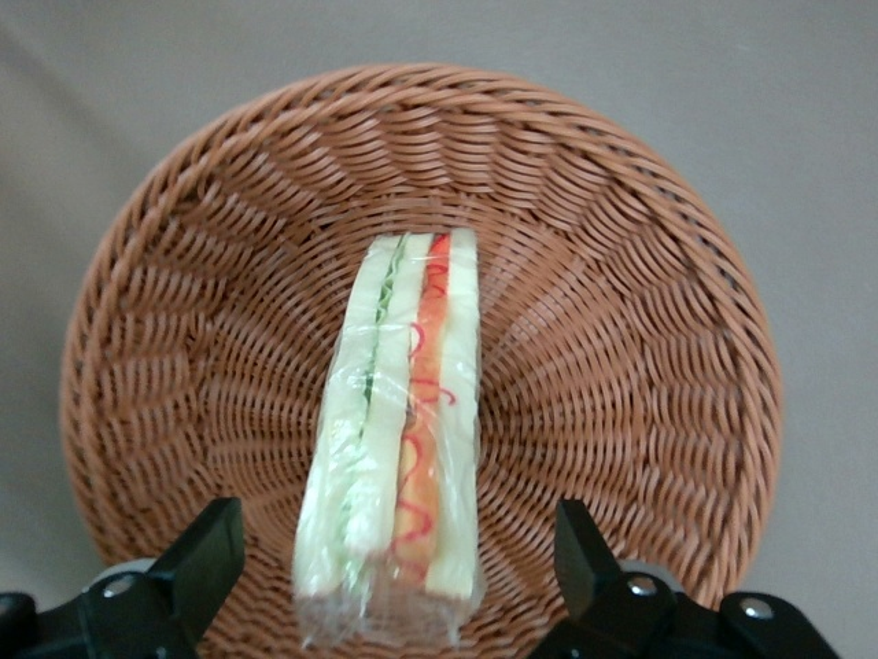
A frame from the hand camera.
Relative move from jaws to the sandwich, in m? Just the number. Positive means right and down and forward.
[-0.001, -0.020, 0.004]

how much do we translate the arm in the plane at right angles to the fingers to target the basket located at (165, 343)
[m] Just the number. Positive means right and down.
[-0.114, -0.035]

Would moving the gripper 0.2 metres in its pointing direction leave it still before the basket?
no

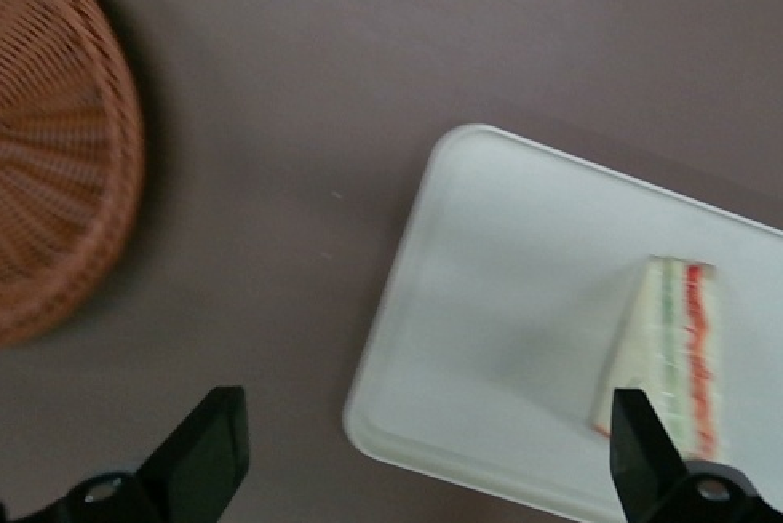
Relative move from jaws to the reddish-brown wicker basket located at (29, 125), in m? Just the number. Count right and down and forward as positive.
[-0.294, -0.057, 0.271]

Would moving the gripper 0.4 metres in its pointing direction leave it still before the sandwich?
no

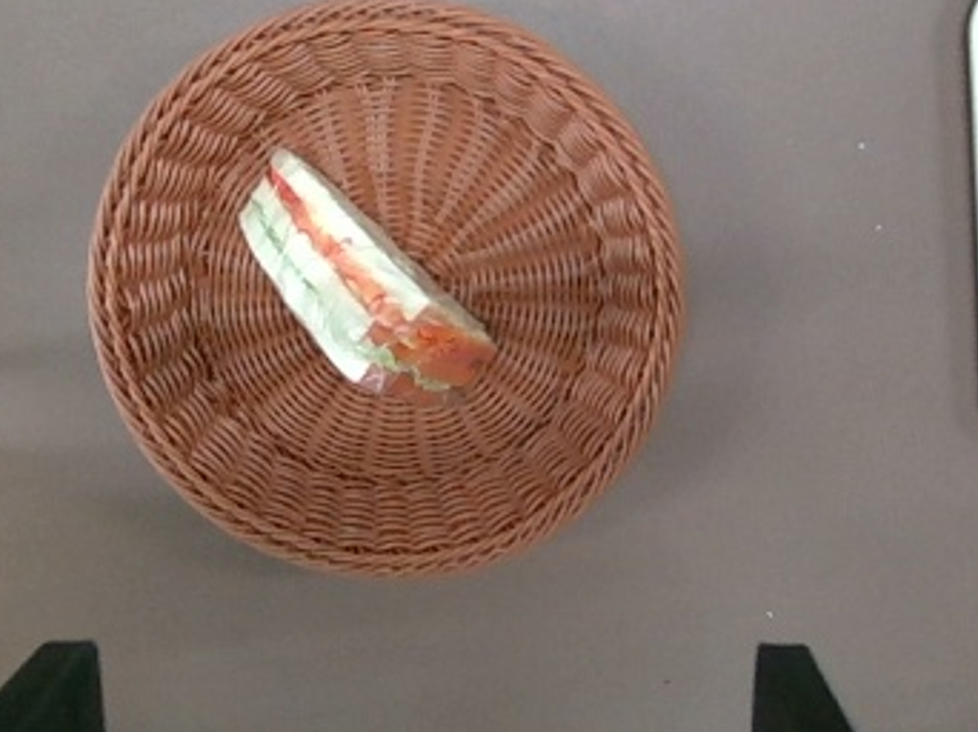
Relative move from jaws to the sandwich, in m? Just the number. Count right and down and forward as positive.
[-0.056, -0.007, 0.335]

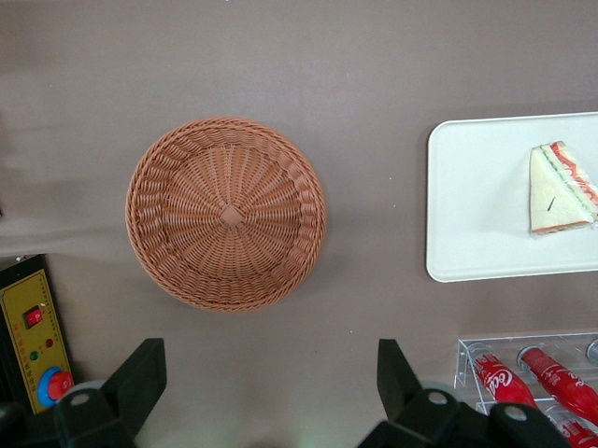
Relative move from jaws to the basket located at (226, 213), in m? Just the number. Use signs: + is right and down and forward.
[-0.104, -0.008, 0.418]

